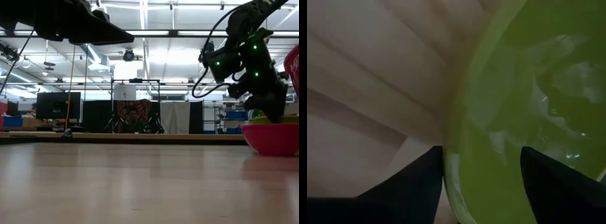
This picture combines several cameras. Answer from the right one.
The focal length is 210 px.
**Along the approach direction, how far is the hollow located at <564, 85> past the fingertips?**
Approx. 78 mm

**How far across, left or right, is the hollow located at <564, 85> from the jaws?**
Right: 75 mm

